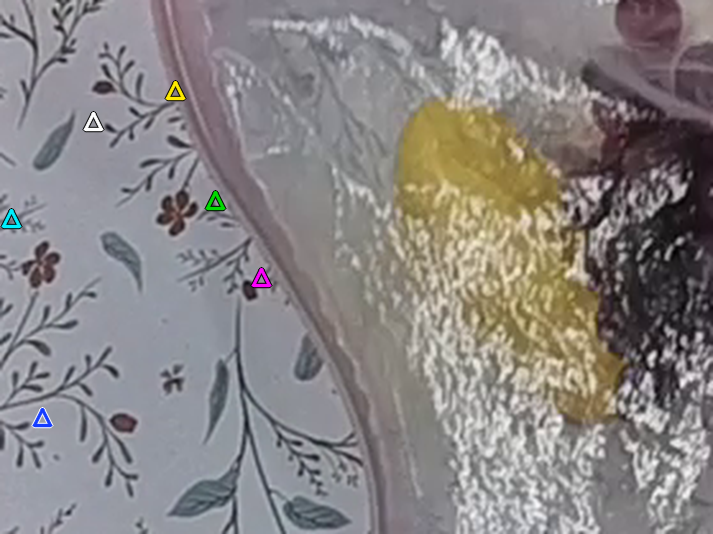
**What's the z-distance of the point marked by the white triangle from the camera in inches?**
14.8 inches

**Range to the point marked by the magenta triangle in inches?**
13.2 inches

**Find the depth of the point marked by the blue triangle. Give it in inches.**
12.9 inches

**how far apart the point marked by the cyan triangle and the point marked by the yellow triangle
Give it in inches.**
3.6 inches

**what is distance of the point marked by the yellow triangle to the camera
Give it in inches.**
13.9 inches

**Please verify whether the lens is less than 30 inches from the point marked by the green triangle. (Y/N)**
Y

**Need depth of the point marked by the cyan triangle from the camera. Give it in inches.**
14.3 inches

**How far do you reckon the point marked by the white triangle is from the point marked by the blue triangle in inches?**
5.2 inches

